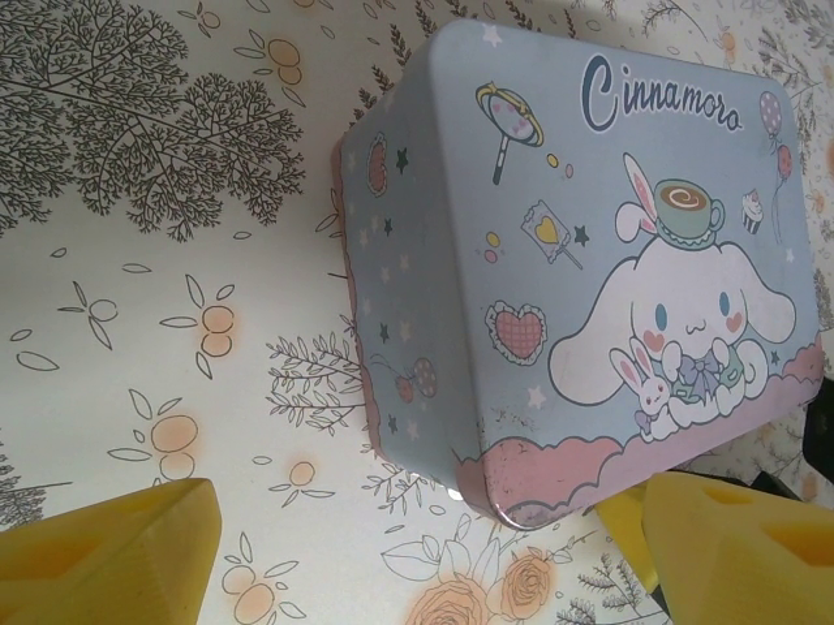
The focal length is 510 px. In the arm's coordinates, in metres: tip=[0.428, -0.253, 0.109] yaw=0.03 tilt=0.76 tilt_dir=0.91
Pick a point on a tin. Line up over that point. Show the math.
Tin: at (587, 261)
Where the gripper would land: (292, 443)
Error right in the picture ≈ 0.059 m
Error up in the picture ≈ 0.053 m
Picture right, in the arm's axes = (cos(yaw), sin(yaw)) = (cos(0.03), sin(0.03)) = (1.000, 0.030)
Picture up, in the arm's axes = (-sin(yaw), cos(yaw)) = (-0.030, 1.000)
Move = error right × picture right + error up × picture up = 0.059 × (1.000, 0.030) + 0.053 × (-0.030, 1.000) = (0.057, 0.055) m
Target = tip + move = (0.428, -0.253) + (0.057, 0.055) = (0.485, -0.198) m
Length of the move = √(0.057² + 0.055²) = 0.079 m
Lined up to begin with (within 0.02 m)? 0.079 ≥ 0.02, so no
